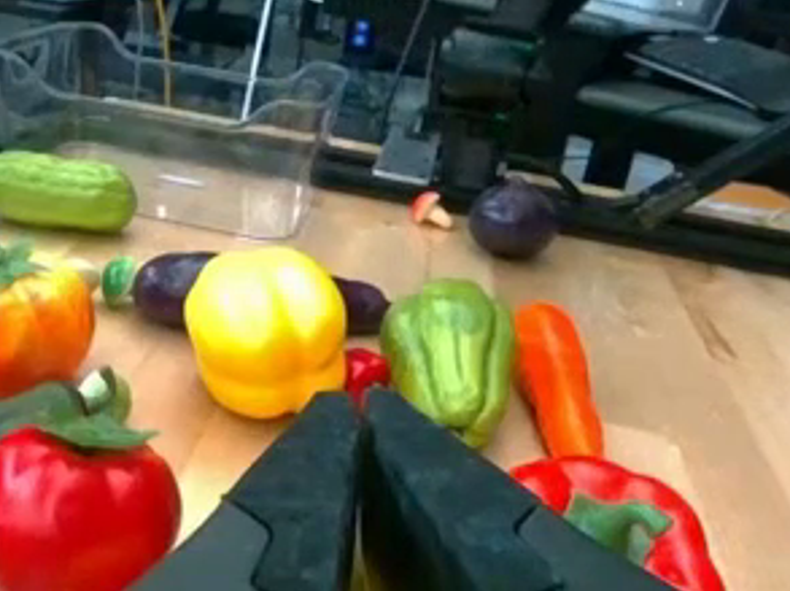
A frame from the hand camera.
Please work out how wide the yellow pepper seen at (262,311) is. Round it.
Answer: 7 cm
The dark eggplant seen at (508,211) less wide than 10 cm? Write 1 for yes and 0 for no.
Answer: 1
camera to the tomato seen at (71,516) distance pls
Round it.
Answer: 28 cm
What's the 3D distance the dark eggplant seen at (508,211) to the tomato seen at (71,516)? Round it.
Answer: 46 cm
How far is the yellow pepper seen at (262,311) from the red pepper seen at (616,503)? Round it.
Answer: 18 cm
